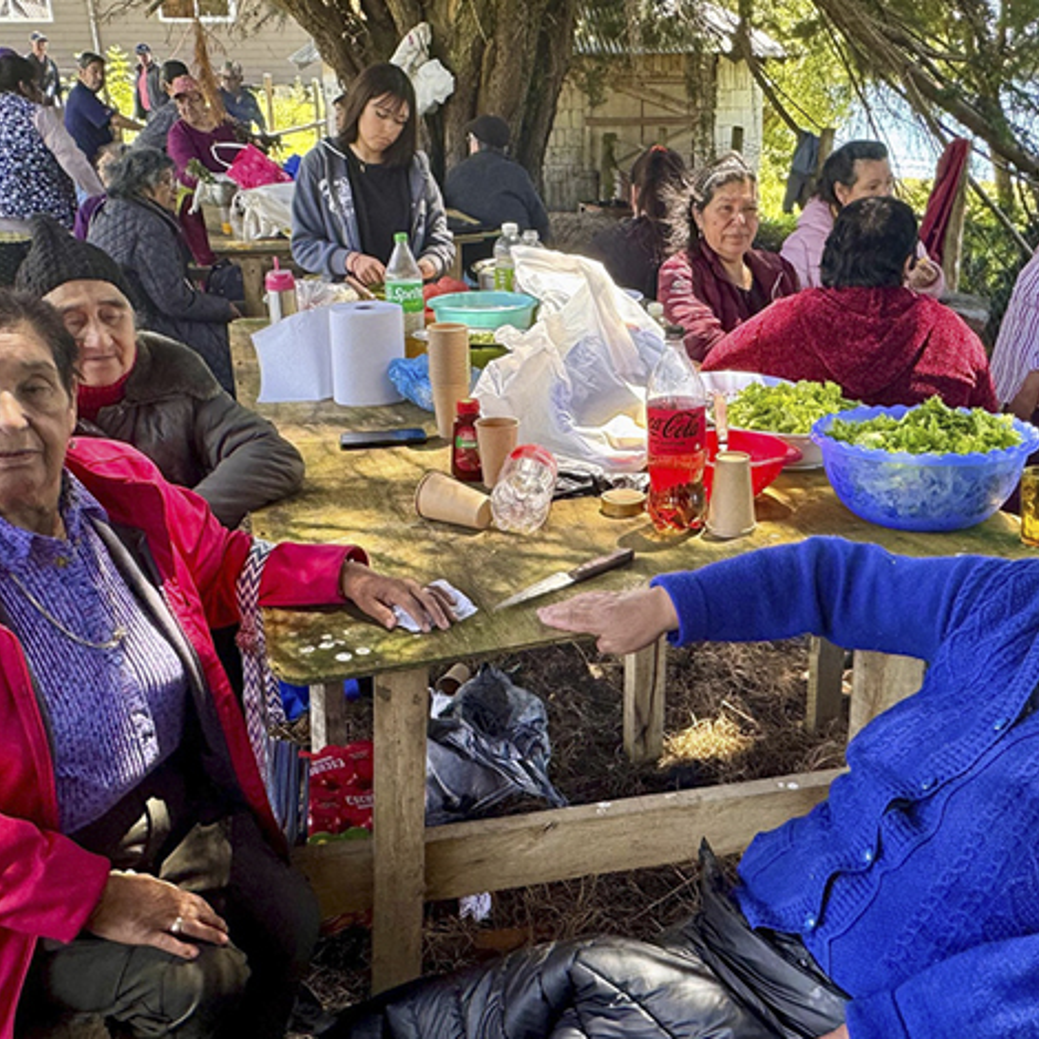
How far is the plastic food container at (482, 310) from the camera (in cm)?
377.5
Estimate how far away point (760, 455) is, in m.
2.738
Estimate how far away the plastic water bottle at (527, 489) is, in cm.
244.9
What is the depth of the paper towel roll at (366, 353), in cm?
336.5
